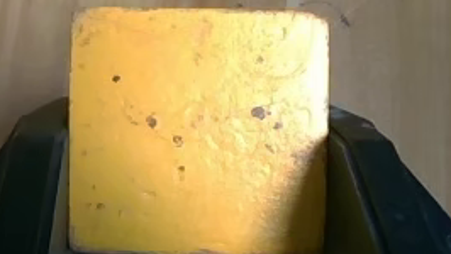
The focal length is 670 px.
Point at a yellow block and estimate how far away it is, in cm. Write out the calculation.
Pixel: (199, 105)
Opposite edges: (69, 130), (325, 134)
Apparent size = √((325 - 69)² + (134 - 130)²) = 256 px
Physical size ≈ 4.0 cm
Distance from the camera = focal length × physical size / apparent size = 670 × 4.0 / 256 = 10.5 cm
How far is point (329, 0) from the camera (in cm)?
26.8
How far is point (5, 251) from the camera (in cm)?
8.1
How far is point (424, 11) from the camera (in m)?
0.273
